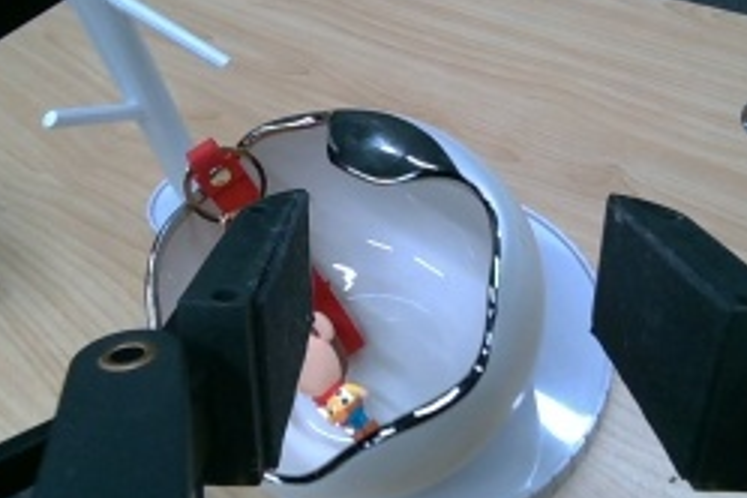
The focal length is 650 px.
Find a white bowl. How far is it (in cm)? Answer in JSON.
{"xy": [421, 238], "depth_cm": 25.2}
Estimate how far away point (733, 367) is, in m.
0.073
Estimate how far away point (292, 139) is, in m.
0.237
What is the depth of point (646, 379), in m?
0.089
